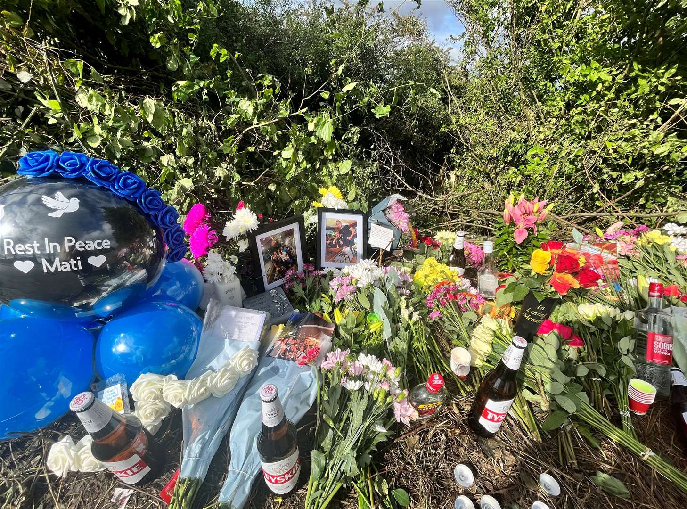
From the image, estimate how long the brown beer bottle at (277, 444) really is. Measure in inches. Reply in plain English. Somewhere around 8.4 inches.
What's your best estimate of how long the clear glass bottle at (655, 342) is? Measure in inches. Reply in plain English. Around 11.4 inches, longest side.
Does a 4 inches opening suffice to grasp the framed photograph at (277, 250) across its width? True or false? false
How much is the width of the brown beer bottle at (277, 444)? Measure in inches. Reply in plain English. 3.0 inches or so.
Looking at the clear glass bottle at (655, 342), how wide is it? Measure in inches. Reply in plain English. Somewhere near 3.6 inches.
